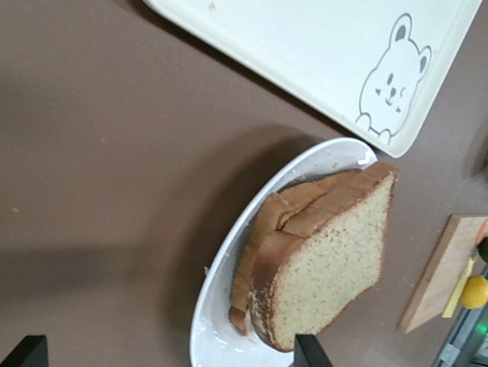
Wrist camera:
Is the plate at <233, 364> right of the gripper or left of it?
right
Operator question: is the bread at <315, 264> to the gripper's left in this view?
nope
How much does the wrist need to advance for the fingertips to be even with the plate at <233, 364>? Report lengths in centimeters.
17.4 centimeters
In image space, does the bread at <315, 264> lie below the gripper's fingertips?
nope
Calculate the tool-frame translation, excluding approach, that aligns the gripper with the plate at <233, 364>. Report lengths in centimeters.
right 4.0 centimeters and down 10.2 centimeters
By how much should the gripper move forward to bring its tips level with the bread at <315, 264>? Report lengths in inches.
4.6 inches
